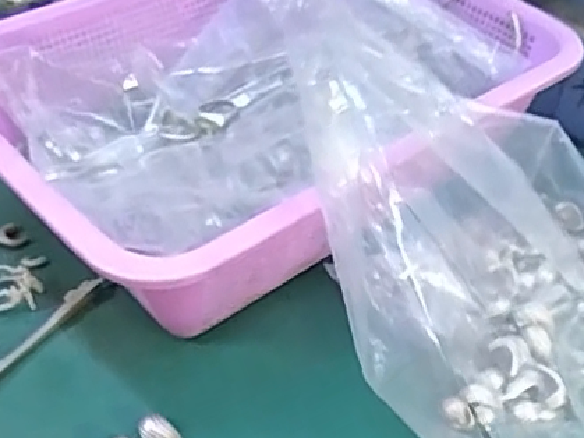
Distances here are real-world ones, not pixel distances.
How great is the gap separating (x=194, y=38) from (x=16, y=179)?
0.622 feet

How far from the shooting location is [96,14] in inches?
18.60

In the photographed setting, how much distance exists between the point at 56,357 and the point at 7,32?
0.587ft

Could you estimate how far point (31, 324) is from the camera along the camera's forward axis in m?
0.391

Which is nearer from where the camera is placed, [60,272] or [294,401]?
[294,401]

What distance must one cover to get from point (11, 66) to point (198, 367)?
198 mm

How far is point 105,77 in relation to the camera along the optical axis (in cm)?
46.0

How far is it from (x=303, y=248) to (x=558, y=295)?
126mm

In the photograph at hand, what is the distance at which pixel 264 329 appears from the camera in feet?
1.277

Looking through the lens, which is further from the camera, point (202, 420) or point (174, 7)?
point (174, 7)

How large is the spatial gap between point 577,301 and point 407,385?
11.3 cm

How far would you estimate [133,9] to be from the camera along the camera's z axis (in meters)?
0.483

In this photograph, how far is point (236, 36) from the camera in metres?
0.496

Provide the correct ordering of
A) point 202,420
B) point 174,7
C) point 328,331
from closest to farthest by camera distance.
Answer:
point 202,420 → point 328,331 → point 174,7

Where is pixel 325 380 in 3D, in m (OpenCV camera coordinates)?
(0.016, 0.076, 0.366)

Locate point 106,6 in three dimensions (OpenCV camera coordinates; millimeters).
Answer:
(-107, -123, 477)

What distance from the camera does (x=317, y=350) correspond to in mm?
378

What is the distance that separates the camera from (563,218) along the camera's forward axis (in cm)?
42.8

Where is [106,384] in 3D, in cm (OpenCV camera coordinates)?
(-8.5, 7.6, 36.2)

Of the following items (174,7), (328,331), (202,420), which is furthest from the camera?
(174,7)

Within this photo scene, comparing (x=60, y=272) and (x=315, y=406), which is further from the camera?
(x=60, y=272)

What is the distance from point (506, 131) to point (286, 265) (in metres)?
0.128

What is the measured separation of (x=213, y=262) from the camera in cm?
31.1
